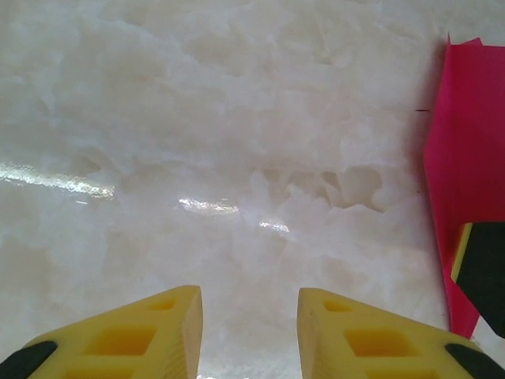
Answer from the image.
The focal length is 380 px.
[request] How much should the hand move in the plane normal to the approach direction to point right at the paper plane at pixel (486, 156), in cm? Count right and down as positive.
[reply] 15.7, 2.9
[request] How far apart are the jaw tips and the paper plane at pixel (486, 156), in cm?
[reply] 22.4
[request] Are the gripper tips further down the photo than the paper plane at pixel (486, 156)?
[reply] yes
